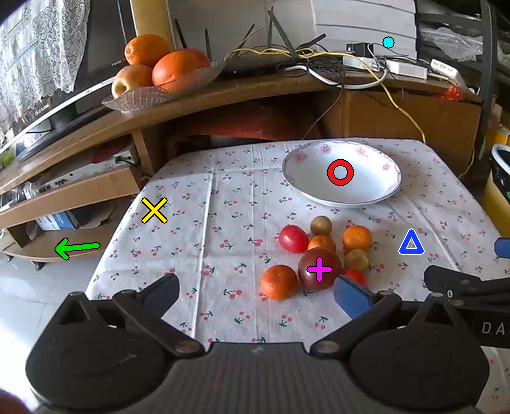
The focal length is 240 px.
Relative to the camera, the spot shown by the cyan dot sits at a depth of 52.8 cm.
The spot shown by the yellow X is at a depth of 34.8 cm.
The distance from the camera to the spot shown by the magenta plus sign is 20.7 cm.
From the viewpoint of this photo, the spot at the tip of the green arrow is 52.8 cm away.
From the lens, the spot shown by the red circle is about 36.3 cm away.
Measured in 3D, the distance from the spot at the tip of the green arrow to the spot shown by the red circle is 78.1 cm.
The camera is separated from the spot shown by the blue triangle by 24.7 cm.
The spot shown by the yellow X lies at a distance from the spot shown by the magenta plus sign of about 26.6 cm.
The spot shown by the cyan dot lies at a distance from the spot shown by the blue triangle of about 72.9 cm.
